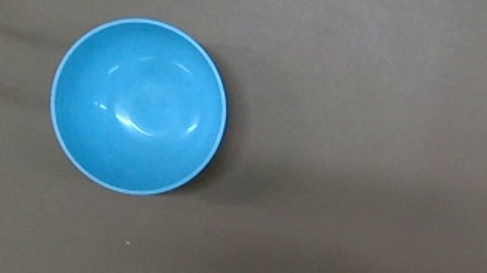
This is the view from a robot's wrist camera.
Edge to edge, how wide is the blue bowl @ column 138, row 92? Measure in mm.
132
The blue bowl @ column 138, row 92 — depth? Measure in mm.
489
